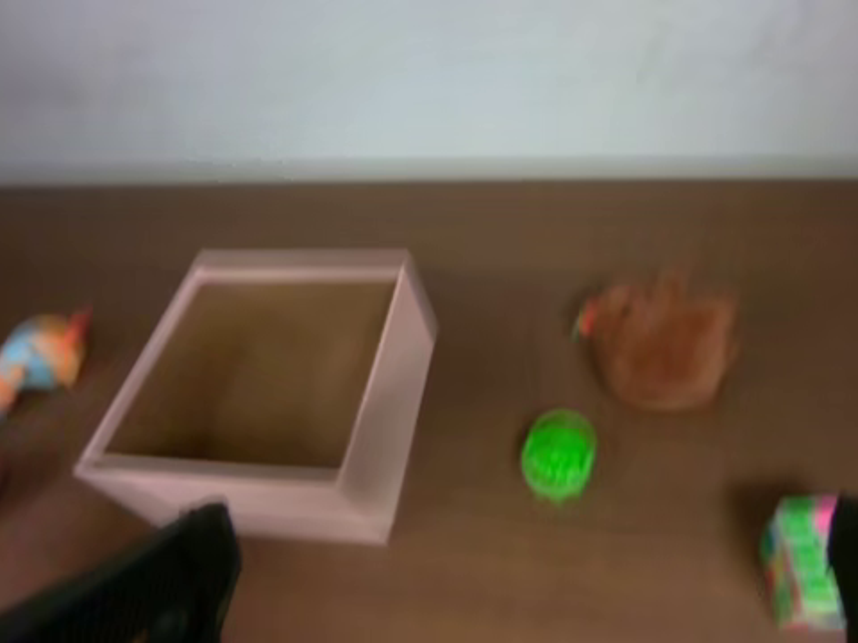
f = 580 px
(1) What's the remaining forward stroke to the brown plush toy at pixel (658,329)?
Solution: about 318 millimeters
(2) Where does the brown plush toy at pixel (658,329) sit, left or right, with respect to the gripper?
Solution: right
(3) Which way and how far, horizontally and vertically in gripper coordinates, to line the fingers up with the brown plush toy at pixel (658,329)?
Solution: right by 103 millimeters; down by 114 millimeters
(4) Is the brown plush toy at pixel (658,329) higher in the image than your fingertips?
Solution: yes
